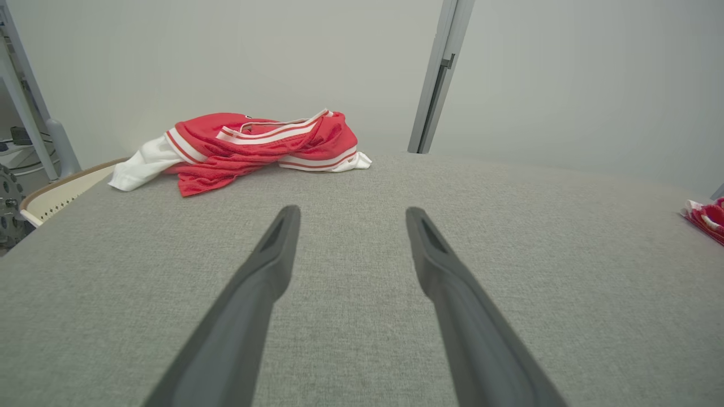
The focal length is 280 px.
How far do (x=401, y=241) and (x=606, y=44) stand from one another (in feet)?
2.537

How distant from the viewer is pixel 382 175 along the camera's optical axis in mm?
381

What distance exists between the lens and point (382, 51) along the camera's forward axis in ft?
2.126

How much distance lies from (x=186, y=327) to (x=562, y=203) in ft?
1.453

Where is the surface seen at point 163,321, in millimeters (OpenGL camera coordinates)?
(-138, -88, -187)

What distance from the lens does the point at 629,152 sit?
77.9 centimetres

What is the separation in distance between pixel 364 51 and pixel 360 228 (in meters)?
0.524

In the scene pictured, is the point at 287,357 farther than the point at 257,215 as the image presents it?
No

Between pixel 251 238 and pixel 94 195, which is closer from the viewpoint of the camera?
pixel 251 238

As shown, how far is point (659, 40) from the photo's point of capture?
24.34 inches

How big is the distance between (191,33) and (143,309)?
2.197 ft

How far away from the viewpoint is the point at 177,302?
0.199 meters

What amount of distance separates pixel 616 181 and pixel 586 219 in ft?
0.755

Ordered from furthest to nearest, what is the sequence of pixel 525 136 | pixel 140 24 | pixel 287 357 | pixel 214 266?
1. pixel 525 136
2. pixel 140 24
3. pixel 214 266
4. pixel 287 357

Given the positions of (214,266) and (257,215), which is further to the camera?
(257,215)

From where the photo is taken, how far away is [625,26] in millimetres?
608

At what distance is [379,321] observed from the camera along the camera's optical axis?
0.666ft

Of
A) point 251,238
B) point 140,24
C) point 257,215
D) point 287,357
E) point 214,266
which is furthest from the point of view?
point 140,24

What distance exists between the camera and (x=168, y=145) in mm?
325

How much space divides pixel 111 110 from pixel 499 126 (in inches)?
41.34

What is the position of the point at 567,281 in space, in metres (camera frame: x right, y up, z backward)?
(0.192, -0.080, -0.251)

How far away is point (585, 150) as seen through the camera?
781 mm

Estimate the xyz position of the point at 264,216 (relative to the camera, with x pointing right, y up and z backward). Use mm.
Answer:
(-99, -21, -283)
